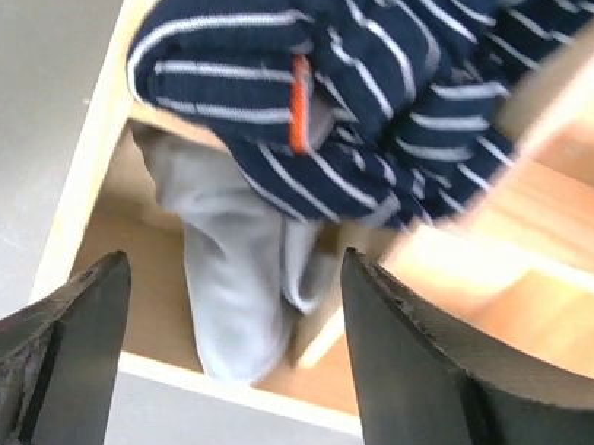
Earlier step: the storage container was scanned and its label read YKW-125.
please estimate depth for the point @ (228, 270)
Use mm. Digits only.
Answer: 142
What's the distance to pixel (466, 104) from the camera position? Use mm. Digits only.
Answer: 105
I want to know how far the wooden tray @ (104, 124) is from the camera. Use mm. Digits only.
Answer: 107
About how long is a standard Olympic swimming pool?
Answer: 50 metres
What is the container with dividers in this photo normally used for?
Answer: It is used for storing things and keeping them sorted in separate compartments.
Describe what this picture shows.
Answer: A wooden box with compartments holds a grey cloth and a navy and white striped fabric item with an orange strip on it, with two dark gripper fingers in front.
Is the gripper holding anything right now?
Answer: No, its two fingers are apart and nothing appears to be held between them.
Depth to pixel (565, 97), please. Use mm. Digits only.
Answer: 106
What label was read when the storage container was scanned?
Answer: YKW-125
